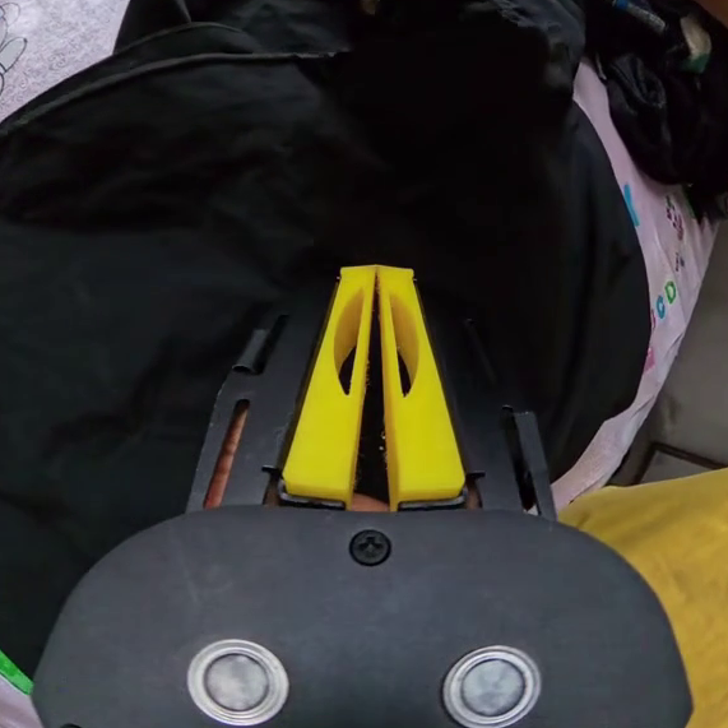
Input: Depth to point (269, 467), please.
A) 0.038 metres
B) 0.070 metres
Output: B) 0.070 metres
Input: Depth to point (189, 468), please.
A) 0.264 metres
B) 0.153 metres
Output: B) 0.153 metres
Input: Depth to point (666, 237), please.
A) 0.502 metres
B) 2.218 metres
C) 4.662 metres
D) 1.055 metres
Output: A) 0.502 metres
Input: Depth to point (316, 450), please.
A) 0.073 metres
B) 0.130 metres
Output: A) 0.073 metres
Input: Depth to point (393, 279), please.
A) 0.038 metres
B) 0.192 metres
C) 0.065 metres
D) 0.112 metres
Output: D) 0.112 metres
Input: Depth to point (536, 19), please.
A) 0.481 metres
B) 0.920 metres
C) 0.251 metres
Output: C) 0.251 metres
